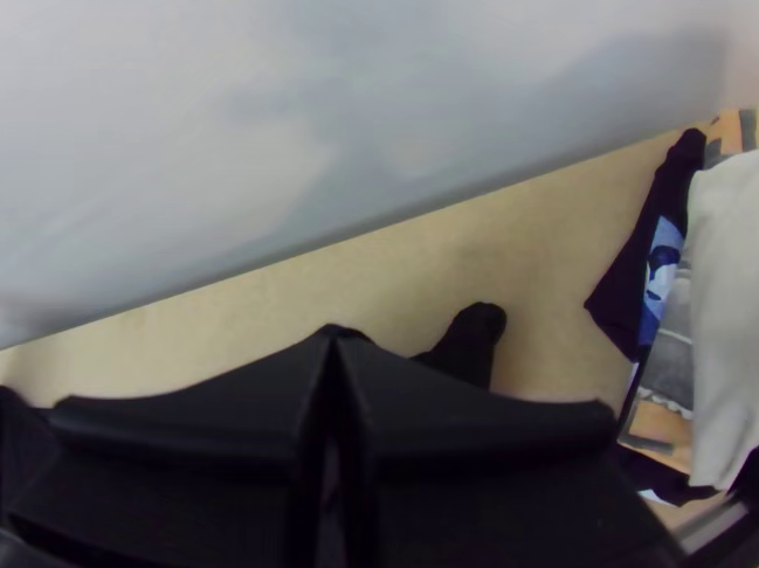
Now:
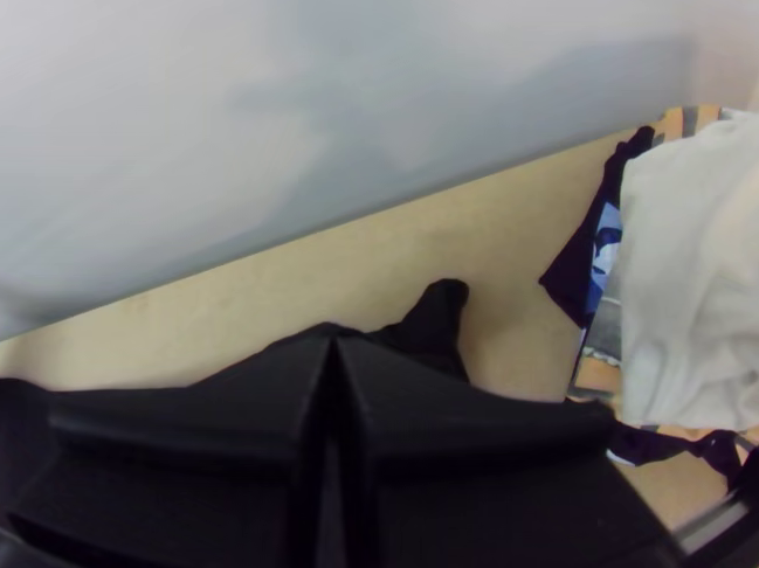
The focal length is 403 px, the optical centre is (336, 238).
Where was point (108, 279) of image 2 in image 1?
[106, 291]
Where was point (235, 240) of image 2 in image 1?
[241, 251]
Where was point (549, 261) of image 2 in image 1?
[593, 281]
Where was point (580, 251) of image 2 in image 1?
[632, 273]
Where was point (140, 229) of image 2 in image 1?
[138, 239]
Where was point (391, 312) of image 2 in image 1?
[417, 339]
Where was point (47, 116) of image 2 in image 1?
[30, 115]
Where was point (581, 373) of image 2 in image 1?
[637, 419]
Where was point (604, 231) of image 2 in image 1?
[658, 250]
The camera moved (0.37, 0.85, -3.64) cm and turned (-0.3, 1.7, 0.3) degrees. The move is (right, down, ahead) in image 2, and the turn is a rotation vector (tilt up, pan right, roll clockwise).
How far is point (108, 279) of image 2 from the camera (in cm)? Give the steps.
Same point in image 1: (106, 291)
Lens distortion: too large to triangulate
Depth by eye: about 41.6 cm
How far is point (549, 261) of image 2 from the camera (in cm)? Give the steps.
Same point in image 1: (593, 281)
Lens distortion: too large to triangulate
Depth by eye: about 25.2 cm
